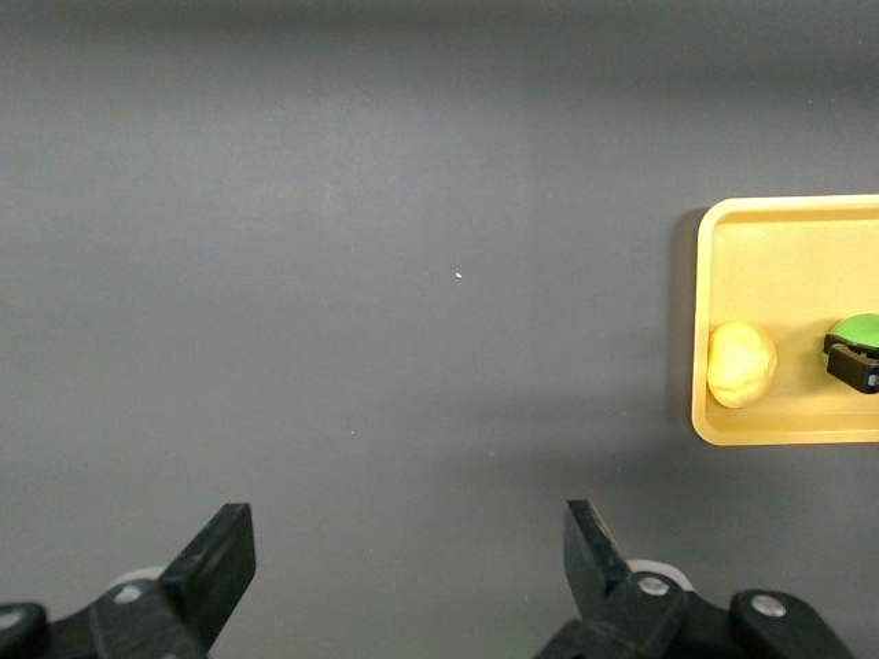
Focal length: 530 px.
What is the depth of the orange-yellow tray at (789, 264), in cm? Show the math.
Physical size ≈ 26.2 cm
Edges: (785, 198), (785, 442)
Size in the image = 442 − 198 = 244 px
Distance from the camera = focal length × physical size / size in the image = 530 × 26.2 / 244 = 56.9 cm
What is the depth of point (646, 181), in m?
0.57
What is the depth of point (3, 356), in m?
0.60
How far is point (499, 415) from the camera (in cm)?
60.5
